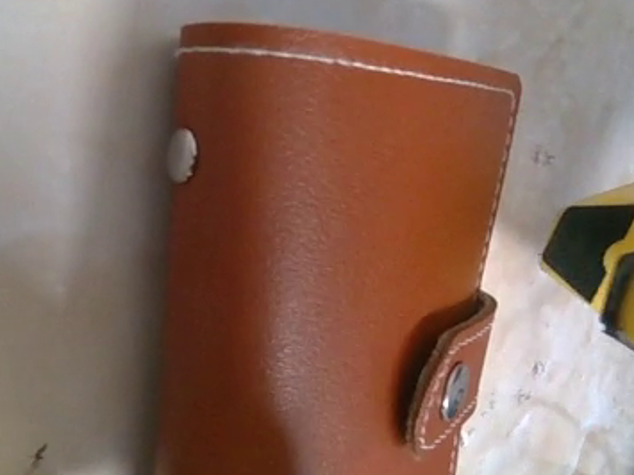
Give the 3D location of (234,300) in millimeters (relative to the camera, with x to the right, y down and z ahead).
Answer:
(-10, 8, 84)

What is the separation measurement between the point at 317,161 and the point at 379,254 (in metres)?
0.020

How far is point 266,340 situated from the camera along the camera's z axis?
8.6 centimetres

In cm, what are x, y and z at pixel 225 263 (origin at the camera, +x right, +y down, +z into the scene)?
(-1.1, 0.3, 8.3)

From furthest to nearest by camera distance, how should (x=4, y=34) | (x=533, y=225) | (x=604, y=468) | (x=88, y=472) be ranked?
(x=604, y=468), (x=533, y=225), (x=88, y=472), (x=4, y=34)

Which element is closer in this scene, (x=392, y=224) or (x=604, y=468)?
(x=392, y=224)

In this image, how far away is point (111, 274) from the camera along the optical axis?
0.089 meters

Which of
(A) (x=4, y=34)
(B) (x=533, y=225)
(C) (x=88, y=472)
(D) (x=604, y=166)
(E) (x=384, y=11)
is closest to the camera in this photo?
(A) (x=4, y=34)

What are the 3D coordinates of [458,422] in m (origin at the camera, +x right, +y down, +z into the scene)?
(0.025, 0.033, 0.128)

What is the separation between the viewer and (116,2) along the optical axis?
0.082 metres

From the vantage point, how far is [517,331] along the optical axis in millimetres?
209

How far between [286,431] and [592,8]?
0.162 m

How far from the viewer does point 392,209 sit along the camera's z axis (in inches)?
3.87

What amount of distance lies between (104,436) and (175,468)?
0.037ft

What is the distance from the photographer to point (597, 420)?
12.08 inches

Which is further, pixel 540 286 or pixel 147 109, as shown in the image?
pixel 540 286

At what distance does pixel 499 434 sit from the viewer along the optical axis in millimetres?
217

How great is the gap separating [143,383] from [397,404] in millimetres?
40

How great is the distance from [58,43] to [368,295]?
5.2 cm

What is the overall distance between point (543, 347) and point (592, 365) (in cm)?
6.1

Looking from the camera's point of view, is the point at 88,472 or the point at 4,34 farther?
the point at 88,472

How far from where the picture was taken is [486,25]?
0.158 metres

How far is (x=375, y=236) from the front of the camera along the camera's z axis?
9.7 cm
